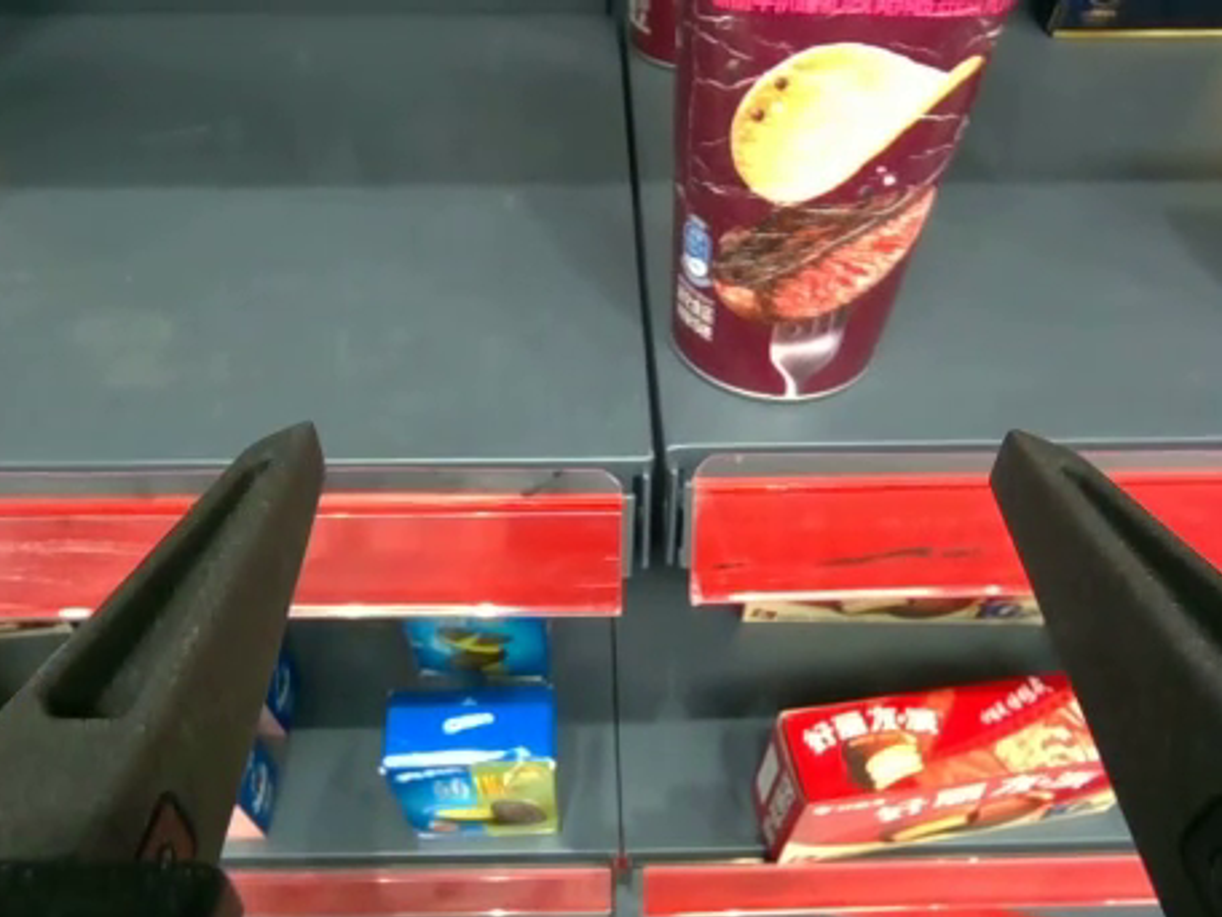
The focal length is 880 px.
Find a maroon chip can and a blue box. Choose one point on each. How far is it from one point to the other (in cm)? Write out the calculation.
Maroon chip can: pixel (829, 84), depth ≈ 18.6 cm
Blue box: pixel (464, 765), depth ≈ 45.6 cm
Gap in the image plane ≈ 26.3 cm
Depth gap = 45.6 − 18.6 = 27.0 cm
Straight-line distance = √(gap in the image plane² + depth gap²) = √(26.3² + 27.0²) = 37.7 cm
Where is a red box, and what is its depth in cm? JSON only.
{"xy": [901, 768], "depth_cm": 47.4}
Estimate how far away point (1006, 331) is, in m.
0.271
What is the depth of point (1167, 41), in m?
0.376
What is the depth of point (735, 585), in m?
0.249
